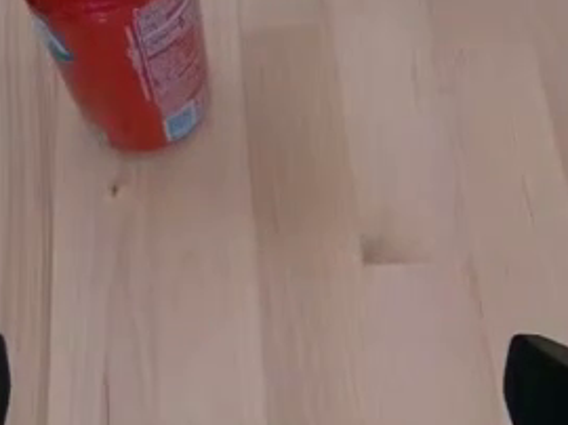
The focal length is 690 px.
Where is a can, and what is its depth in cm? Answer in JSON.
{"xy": [112, 9], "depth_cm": 23.0}
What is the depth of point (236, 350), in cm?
29.7
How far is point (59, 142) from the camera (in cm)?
33.9
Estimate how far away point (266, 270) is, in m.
0.307
